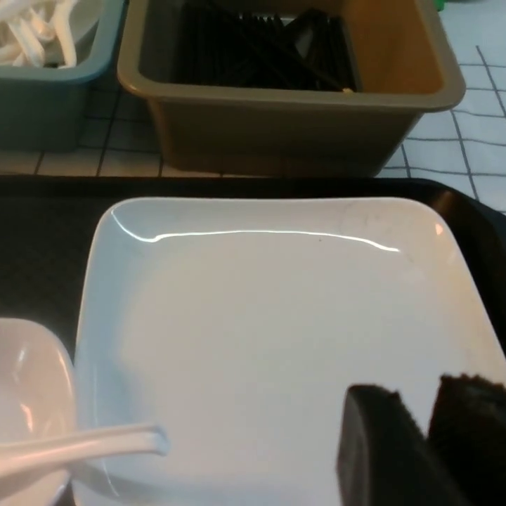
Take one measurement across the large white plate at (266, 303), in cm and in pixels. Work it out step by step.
Physical size ≈ 25.6 cm
Edges: (76, 352), (501, 352)
Size in the image = 501 − 76 = 425 px
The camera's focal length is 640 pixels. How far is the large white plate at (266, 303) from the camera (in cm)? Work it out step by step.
Depth = focal length × physical size ÷ size in the image = 640 × 25.6 ÷ 425 = 38.6 cm
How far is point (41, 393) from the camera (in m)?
0.355
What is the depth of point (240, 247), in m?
0.450
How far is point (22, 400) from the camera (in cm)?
36.3
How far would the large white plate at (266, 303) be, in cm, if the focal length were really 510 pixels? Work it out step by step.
Depth = focal length × physical size ÷ size in the image = 510 × 25.6 ÷ 425 = 30.7 cm
